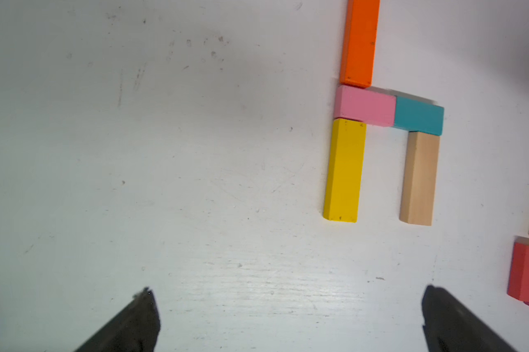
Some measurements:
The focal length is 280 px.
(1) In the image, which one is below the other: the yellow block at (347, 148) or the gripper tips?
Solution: the gripper tips
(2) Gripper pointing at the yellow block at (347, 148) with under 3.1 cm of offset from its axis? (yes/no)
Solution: no
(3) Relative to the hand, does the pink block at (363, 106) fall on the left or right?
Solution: right
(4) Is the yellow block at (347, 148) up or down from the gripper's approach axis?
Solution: down
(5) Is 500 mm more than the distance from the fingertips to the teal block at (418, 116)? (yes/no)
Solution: yes
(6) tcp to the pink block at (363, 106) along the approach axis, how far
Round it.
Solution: 19 cm
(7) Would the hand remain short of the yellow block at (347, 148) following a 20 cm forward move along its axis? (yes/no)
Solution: no
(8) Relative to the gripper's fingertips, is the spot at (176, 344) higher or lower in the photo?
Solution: lower
